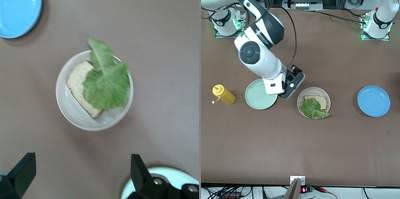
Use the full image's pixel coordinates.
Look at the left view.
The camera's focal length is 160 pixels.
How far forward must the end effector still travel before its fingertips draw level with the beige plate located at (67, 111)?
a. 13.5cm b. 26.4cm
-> b. 26.4cm
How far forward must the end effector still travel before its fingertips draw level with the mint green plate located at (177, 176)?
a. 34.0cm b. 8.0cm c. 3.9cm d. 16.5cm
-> d. 16.5cm
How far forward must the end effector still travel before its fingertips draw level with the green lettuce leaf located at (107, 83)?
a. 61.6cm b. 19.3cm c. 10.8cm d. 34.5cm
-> b. 19.3cm
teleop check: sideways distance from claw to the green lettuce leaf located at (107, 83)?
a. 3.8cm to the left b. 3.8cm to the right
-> b. 3.8cm to the right
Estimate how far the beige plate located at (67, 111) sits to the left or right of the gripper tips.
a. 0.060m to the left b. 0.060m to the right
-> a. 0.060m to the left
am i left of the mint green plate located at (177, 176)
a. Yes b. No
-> a. Yes
